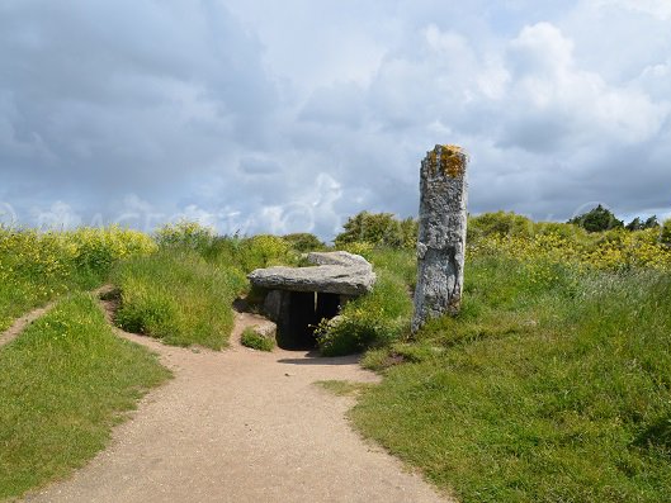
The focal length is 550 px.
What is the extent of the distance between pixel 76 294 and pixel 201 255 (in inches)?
219

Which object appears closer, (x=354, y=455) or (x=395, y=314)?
(x=354, y=455)

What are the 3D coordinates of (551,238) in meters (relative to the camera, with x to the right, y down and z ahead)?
(6.33, -0.37, 16.21)

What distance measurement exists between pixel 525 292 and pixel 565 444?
6923 mm

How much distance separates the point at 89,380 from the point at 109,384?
0.28 meters

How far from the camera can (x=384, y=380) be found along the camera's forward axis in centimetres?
846

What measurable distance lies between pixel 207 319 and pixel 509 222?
17.3 meters

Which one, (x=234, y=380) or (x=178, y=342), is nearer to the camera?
(x=234, y=380)

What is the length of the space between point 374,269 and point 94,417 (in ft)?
35.0

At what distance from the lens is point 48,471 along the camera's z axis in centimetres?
544

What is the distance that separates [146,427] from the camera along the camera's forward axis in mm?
6850

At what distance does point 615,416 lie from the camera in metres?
5.83

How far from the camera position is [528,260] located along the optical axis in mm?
14264

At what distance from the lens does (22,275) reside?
11.8 m

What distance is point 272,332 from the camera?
13.2m

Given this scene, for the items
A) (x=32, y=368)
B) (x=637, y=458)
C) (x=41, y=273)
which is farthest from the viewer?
(x=41, y=273)

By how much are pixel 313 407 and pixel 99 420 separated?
2766 mm

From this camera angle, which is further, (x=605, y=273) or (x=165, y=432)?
(x=605, y=273)

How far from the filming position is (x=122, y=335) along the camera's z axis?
10.8 metres

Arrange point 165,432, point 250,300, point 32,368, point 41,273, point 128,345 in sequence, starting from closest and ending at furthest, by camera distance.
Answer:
1. point 165,432
2. point 32,368
3. point 128,345
4. point 41,273
5. point 250,300

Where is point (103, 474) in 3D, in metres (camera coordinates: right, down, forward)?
(-2.35, 2.26, 5.54)

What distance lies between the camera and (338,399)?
794cm

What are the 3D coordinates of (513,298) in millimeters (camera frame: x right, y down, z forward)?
(3816, 1010, 11861)
